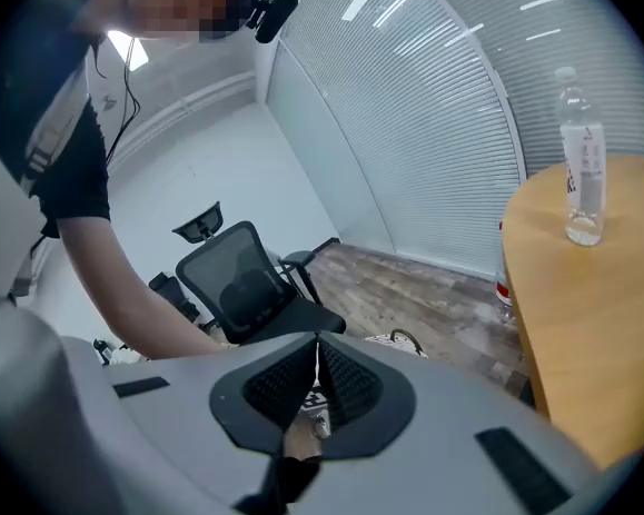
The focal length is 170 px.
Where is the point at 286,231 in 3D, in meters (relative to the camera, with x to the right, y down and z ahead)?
(-0.524, -0.376, 2.420)

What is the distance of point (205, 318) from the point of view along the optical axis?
2.151 meters

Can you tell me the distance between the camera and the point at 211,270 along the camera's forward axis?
85.9 centimetres

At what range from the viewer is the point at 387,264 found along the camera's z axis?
5.207 feet

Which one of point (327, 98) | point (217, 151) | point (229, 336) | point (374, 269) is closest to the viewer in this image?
point (229, 336)

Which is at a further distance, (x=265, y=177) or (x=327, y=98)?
(x=265, y=177)

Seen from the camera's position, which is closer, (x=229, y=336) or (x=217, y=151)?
(x=229, y=336)

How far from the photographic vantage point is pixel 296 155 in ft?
7.052

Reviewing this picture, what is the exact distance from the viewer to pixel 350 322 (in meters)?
1.217

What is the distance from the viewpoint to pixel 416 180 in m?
0.969

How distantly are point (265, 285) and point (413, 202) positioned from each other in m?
1.155

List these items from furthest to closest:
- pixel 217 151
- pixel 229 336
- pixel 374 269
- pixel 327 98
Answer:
pixel 217 151 → pixel 374 269 → pixel 327 98 → pixel 229 336

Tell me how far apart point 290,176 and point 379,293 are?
6.483 ft

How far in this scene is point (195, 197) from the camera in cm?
191.4

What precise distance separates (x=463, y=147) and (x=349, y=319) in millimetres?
1304

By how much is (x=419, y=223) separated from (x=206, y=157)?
106.01 inches

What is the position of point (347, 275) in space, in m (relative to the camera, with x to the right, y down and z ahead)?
(0.272, 0.190, 1.770)

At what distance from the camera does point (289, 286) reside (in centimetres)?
100.7

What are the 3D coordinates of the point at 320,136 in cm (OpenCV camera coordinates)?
(-1.0, -121.7, 146.4)

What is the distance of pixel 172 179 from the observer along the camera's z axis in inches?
68.69

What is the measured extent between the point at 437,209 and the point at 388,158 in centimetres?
49.0

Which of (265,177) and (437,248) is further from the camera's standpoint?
(265,177)

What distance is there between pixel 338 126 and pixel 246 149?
150.2 cm
